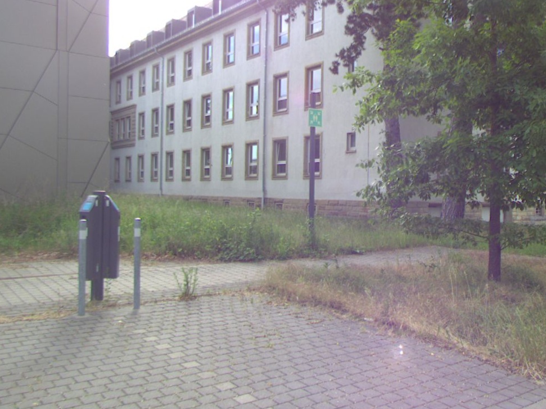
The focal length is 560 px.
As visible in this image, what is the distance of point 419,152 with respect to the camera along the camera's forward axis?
24.2 feet

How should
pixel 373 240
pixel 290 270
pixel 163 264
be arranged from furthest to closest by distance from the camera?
pixel 373 240, pixel 163 264, pixel 290 270

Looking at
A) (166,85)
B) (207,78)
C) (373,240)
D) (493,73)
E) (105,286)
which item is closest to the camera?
(493,73)

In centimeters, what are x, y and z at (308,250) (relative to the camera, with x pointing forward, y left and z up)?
(1217, -80, -97)

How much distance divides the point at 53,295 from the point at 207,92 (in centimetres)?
3097

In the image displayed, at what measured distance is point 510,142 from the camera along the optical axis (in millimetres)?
7171

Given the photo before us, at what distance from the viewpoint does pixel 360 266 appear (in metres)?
9.80

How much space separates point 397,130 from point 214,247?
14383 mm

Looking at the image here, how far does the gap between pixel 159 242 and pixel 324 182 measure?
54.9 feet

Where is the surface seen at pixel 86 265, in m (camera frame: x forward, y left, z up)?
(7.38, 2.36, -0.75)

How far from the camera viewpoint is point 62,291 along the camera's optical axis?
801cm

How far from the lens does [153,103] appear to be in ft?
148

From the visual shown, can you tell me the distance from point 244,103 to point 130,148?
19.3 m

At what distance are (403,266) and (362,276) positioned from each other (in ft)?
7.44

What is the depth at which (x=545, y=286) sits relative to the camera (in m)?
7.99

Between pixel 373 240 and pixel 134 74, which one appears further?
pixel 134 74

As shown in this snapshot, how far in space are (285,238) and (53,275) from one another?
4790 mm

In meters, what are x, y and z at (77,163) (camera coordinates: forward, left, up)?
(16.81, 5.65, 1.17)

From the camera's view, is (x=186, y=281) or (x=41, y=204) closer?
(x=186, y=281)

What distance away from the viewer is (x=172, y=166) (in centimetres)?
4220

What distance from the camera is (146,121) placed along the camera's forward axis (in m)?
46.6

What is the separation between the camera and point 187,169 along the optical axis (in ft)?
135
